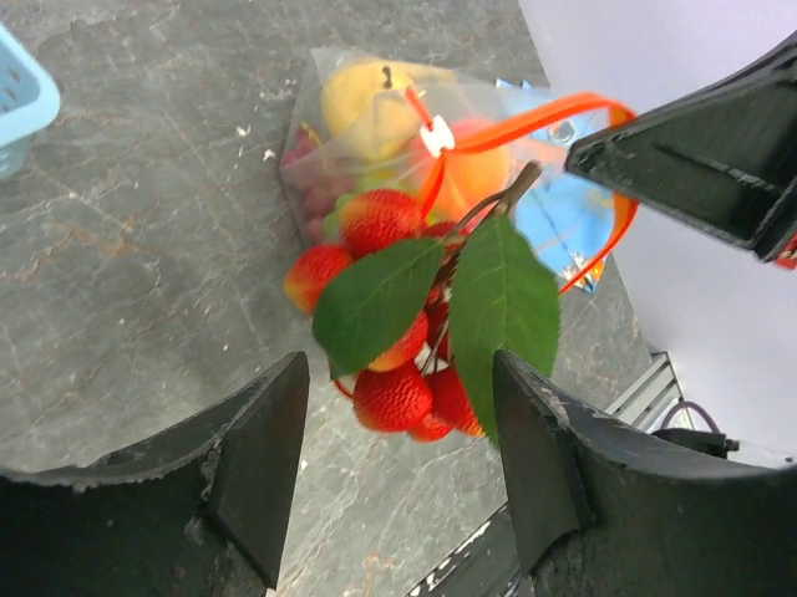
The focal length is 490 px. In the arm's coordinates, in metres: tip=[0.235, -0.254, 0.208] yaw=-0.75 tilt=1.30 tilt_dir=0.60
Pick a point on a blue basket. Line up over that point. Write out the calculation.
Blue basket: pixel (29, 92)
Where the gripper would land: (194, 415)
Error right in the image ≈ -0.112 m
Error up in the image ≈ 0.127 m
Image right, in the arm's axes = (cos(yaw), sin(yaw)) = (cos(-0.75), sin(-0.75)) = (0.732, -0.682)
Image up, in the arm's axes = (-sin(yaw), cos(yaw)) = (0.682, 0.732)
Move = error right × image right + error up × image up = -0.112 × (0.732, -0.682) + 0.127 × (0.682, 0.732) = (0.005, 0.169) m
Target = tip + move = (0.235, -0.254) + (0.005, 0.169) = (0.240, -0.085) m
Distance to move = √(0.005² + 0.169²) = 0.169 m
Lined up before moving (within 0.02 m)? 0.169 ≥ 0.02, so no
